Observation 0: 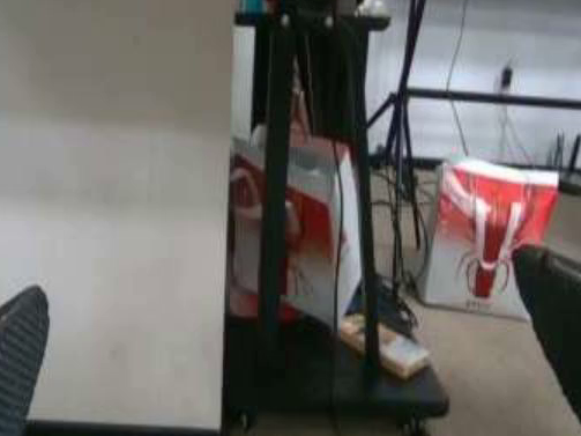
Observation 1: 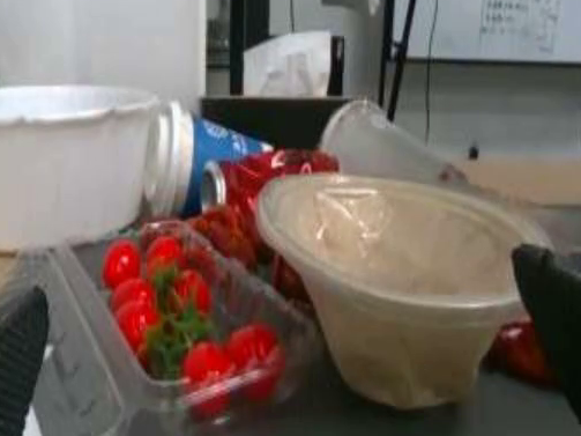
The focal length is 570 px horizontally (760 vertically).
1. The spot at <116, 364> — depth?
24.9 centimetres
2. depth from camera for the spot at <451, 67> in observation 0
297.3 centimetres
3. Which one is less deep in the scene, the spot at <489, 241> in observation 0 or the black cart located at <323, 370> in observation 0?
the black cart located at <323, 370> in observation 0
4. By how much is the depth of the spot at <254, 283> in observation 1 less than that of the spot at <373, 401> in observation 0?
69.6 centimetres
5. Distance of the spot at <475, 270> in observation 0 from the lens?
153.1 centimetres
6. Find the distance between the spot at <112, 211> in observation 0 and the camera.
83.1 centimetres
